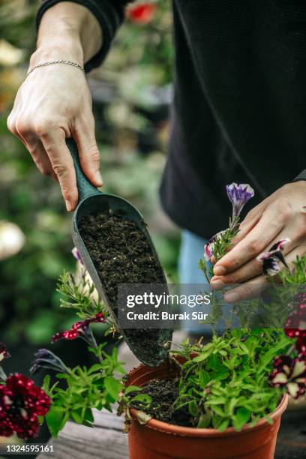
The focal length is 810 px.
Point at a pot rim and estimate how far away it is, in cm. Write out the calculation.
Pixel: (205, 431)
Endpoints: (132, 416), (280, 415)
Apparent size = sqrt((280 - 132)^2 + (416 - 415)^2) = 148 px
True size ≈ 14.2 cm
Distance = focal length * true size / apparent size = 810 * 14.2 / 148 = 77.7 cm
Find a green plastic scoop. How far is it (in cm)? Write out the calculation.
Pixel: (129, 213)
Endpoints: (70, 139), (154, 366)
Apparent size = sqrt((154 - 70)^2 + (366 - 139)^2) = 242 px
True size ≈ 28.7 cm
Distance = focal length * true size / apparent size = 810 * 28.7 / 242 = 96.1 cm
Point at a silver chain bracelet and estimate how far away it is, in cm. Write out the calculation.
Pixel: (55, 62)
Endpoints: (28, 70), (82, 67)
Apparent size = sqrt((82 - 28)^2 + (70 - 67)^2) = 54 px
True size ≈ 6.6 cm
Distance = focal length * true size / apparent size = 810 * 6.6 / 54 = 99.0 cm
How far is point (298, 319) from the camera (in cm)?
78.5
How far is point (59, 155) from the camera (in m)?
0.95
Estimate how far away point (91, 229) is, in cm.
94.4
